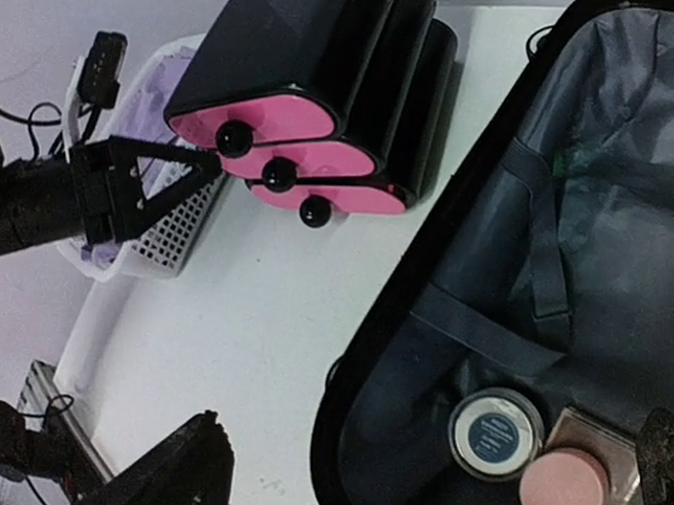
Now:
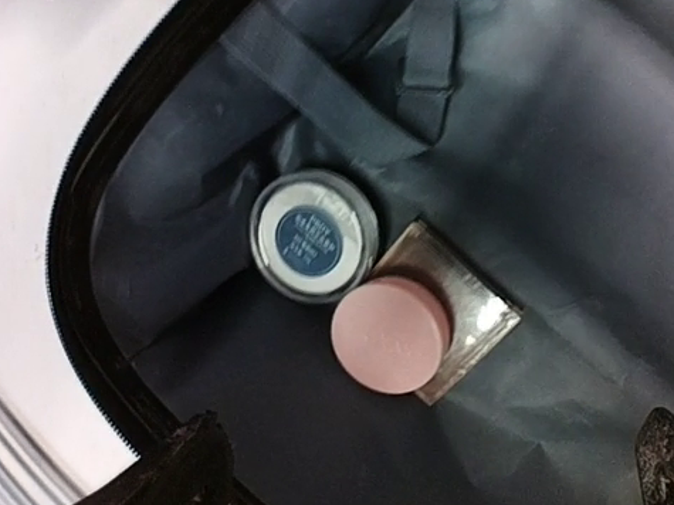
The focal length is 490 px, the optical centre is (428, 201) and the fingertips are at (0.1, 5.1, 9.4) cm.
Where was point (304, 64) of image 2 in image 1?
[467, 318]
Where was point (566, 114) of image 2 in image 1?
[656, 300]
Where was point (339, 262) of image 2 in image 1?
[518, 447]
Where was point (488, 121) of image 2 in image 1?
[603, 323]
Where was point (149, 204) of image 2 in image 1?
[377, 427]
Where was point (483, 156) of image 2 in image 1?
[605, 349]
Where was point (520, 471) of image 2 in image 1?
out of view
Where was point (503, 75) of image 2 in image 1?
[605, 288]
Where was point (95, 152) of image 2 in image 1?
[337, 399]
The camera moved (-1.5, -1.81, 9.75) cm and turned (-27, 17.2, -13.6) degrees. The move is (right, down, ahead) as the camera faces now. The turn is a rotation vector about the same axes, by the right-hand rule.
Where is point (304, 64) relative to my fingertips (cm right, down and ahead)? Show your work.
In image 1: (467, 318)
Lens distortion: too large to triangulate
Depth ≈ 20.1 cm
Right of the camera ≈ -5.4 cm
Down from the camera ≈ -5.9 cm
From the fingertips = (right, down, depth) - fingertips = (-5.4, -5.9, 20.1) - (0.1, 5.1, 9.4) = (-5.5, -11.0, 10.7) cm
Between the fingers? no
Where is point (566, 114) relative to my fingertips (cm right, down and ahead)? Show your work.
In image 1: (656, 300)
Lens distortion: too large to triangulate
Depth ≈ 24.3 cm
Right of the camera ≈ 7.1 cm
Down from the camera ≈ -4.5 cm
From the fingertips = (right, down, depth) - fingertips = (7.1, -4.5, 24.3) - (0.1, 5.1, 9.4) = (7.0, -9.6, 14.9) cm
Between the fingers? no
